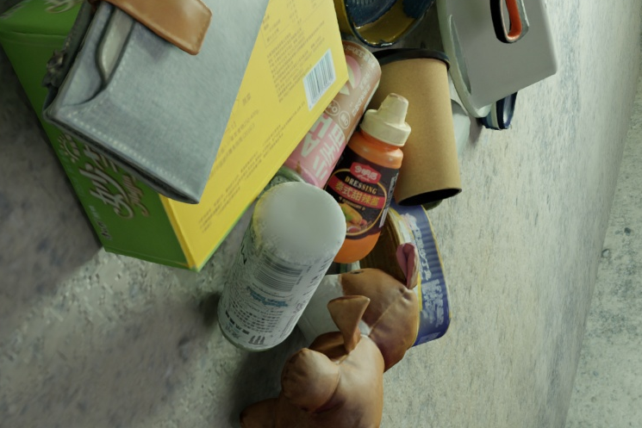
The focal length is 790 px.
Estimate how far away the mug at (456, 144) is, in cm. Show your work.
Edge pixels: (435, 98), (427, 209)
True span ≈ 11.6 cm
Span in the image = √((435 − 427)² + (209 − 98)²) = 111 px
Distance from the camera = focal length × true span ÷ span in the image = 790 × 11.6 ÷ 111 = 82.6 cm
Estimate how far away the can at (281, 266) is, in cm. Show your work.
Edge pixels: (314, 185), (250, 351)
True span ≈ 11.9 cm
Span in the image = √((314 − 250)² + (351 − 185)²) = 178 px
Distance from the camera = focal length × true span ÷ span in the image = 790 × 11.9 ÷ 178 = 52.8 cm
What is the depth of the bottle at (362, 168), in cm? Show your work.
Edge pixels: (390, 93), (336, 263)
True span ≈ 15.1 cm
Span in the image = √((390 − 336)² + (263 − 93)²) = 178 px
Distance from the camera = focal length × true span ÷ span in the image = 790 × 15.1 ÷ 178 = 67.0 cm
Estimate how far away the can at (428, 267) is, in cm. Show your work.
Edge pixels: (391, 204), (436, 339)
True span ≈ 13.9 cm
Span in the image = √((436 − 391)² + (339 − 204)²) = 142 px
Distance from the camera = focal length × true span ÷ span in the image = 790 × 13.9 ÷ 142 = 77.3 cm
